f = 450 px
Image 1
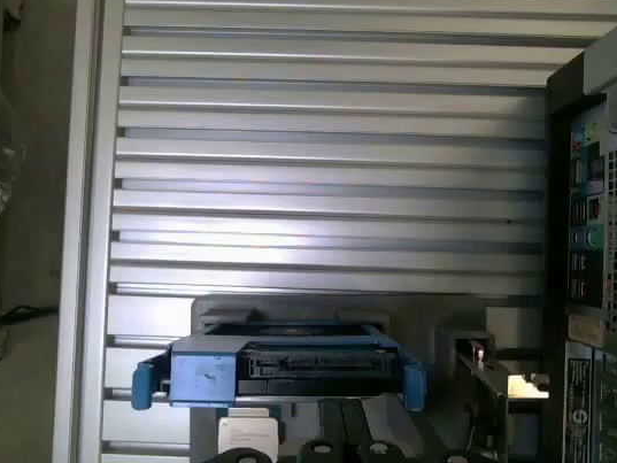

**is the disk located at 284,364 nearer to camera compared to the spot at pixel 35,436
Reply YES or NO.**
YES.

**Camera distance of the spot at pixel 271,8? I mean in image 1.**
35.0 cm.

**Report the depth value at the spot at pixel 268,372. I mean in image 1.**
18.0 cm.

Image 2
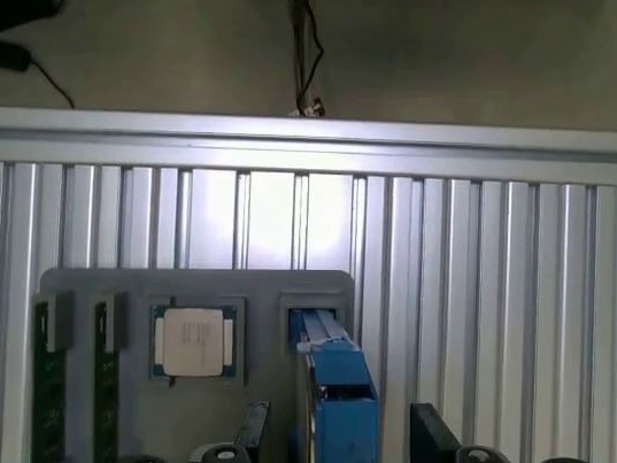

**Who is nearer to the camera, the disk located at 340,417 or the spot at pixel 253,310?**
The disk located at 340,417.

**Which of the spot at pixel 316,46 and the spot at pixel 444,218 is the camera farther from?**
The spot at pixel 316,46.

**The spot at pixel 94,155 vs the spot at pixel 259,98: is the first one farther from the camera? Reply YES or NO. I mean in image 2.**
NO.

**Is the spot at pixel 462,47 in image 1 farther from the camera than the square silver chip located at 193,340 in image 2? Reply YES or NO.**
YES.

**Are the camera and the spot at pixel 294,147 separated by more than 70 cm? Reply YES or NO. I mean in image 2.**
NO.

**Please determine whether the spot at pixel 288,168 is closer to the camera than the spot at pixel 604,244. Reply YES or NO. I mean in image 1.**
NO.

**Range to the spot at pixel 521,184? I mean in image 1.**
33.7 cm.

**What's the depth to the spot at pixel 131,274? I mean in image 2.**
29.4 cm.

